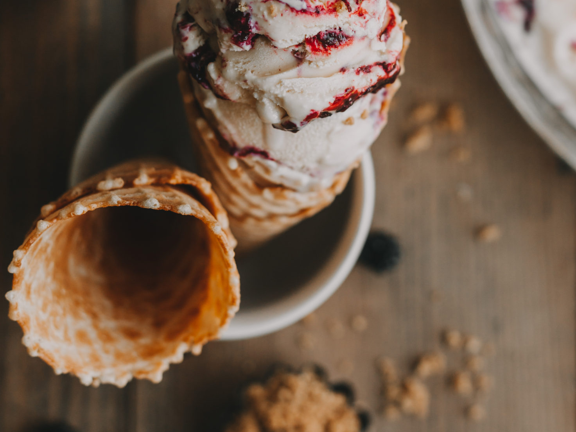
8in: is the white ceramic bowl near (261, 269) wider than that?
No.
